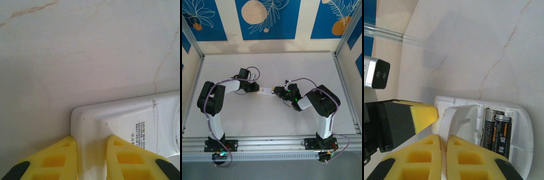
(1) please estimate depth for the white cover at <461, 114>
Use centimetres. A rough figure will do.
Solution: It's 11 centimetres away.
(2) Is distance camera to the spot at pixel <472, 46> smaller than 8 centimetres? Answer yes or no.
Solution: no
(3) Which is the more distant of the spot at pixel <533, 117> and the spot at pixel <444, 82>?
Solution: That's the spot at pixel <444, 82>.
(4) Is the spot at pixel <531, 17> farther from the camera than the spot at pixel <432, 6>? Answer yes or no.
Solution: no
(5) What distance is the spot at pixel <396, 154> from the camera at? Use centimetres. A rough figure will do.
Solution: 6 centimetres from the camera.
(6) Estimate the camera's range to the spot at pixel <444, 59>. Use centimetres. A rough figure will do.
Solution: Approximately 24 centimetres.
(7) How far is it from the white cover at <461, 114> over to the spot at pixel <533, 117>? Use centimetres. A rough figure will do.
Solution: Around 5 centimetres, point to point.
